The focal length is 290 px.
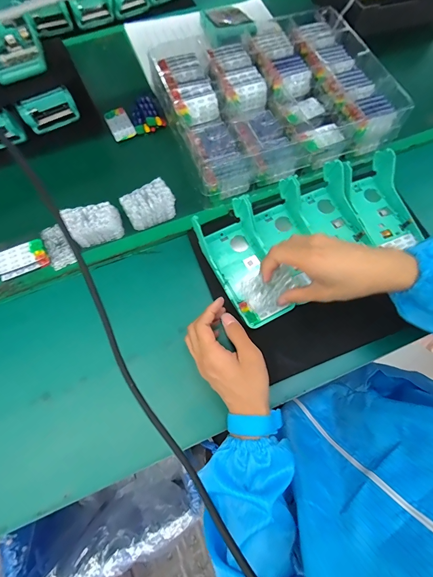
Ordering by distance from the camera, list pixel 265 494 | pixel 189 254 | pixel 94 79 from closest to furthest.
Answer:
pixel 265 494 → pixel 189 254 → pixel 94 79

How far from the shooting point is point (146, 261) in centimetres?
45.5

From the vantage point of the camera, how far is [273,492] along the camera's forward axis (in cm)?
28.9

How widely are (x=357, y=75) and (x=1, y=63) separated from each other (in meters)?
0.567

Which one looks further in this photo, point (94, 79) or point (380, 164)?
point (94, 79)

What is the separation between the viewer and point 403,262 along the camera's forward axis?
30.4 cm

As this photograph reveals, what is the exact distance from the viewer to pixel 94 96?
0.623m

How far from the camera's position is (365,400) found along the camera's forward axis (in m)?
0.390

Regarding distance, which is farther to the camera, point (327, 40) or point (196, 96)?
point (327, 40)

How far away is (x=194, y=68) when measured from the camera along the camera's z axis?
0.470 m

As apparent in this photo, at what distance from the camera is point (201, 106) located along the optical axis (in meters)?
0.448

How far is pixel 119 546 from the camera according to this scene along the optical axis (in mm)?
454

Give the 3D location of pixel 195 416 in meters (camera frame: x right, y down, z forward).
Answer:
(-0.033, 0.195, 0.449)

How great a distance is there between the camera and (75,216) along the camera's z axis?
0.396m

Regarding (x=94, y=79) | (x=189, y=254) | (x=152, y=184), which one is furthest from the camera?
(x=94, y=79)

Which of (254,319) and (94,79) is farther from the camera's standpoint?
(94,79)

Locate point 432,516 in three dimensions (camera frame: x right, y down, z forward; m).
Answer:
(0.177, 0.187, 0.238)

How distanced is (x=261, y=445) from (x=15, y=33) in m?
0.729

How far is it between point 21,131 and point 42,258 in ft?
0.757

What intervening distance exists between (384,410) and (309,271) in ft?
0.632

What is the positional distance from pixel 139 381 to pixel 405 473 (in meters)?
0.342

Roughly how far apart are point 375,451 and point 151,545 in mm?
366

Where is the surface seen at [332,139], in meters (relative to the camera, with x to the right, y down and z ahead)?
(0.177, -0.227, 0.443)
